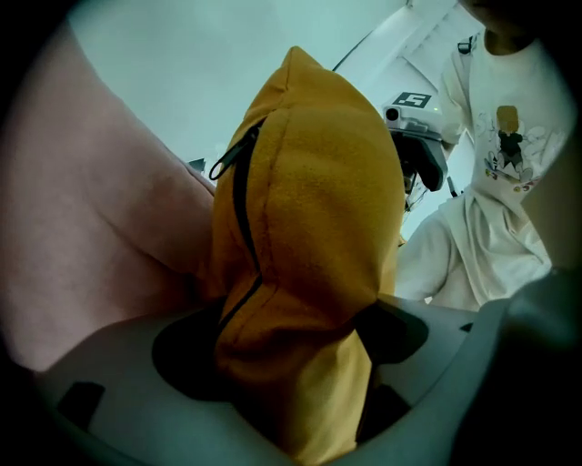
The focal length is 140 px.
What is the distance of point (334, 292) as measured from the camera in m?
0.073

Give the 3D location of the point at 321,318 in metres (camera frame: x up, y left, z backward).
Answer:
(-0.055, -0.018, -0.078)

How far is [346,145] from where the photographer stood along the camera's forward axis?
71 millimetres

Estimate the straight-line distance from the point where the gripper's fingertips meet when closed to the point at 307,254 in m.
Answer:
0.056

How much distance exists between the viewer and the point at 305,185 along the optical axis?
7.0 cm

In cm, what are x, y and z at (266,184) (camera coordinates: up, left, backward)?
(2.7, 1.5, -7.6)

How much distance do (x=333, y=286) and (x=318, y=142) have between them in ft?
0.274

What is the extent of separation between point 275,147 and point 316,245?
0.061 m

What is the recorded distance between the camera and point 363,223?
0.072 m

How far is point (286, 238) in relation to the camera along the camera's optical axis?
75 mm

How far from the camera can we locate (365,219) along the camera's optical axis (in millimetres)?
72

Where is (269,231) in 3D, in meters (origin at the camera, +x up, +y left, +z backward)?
(0.000, 0.014, -0.077)

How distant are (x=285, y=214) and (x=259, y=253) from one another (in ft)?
0.097

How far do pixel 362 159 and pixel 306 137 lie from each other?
0.117 feet

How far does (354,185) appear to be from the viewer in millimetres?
71

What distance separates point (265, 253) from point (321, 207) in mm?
42

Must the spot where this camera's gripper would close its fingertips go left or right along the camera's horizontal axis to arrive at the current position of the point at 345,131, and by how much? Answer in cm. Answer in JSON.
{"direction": "right", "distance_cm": 2.4}

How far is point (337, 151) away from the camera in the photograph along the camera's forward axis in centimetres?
7.2

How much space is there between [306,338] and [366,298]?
0.163ft

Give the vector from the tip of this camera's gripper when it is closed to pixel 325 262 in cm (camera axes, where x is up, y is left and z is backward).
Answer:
(3.6, -0.9, 3.8)

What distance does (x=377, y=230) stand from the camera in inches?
2.92
